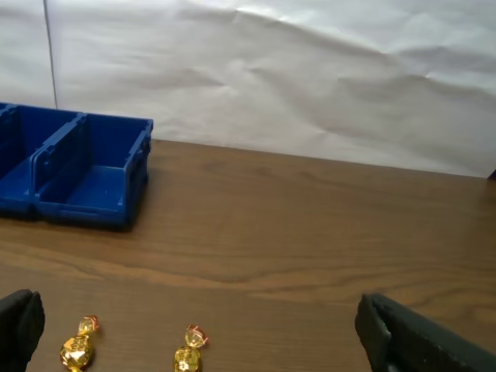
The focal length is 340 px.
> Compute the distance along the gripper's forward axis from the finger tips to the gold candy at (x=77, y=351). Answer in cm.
8.5 centimetres along the approach axis.
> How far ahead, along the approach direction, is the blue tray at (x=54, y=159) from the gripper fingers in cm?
28.0 centimetres ahead.
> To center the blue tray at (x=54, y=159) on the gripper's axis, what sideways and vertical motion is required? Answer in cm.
Go 17.5 centimetres to the left and 7.8 centimetres down.
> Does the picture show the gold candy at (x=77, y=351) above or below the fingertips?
The gold candy at (x=77, y=351) appears below the fingertips in the picture.
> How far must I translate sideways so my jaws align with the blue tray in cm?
Probably 17.5 centimetres to the left.
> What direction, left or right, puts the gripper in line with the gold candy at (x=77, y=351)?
The answer is left.
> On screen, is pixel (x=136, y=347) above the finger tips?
No.
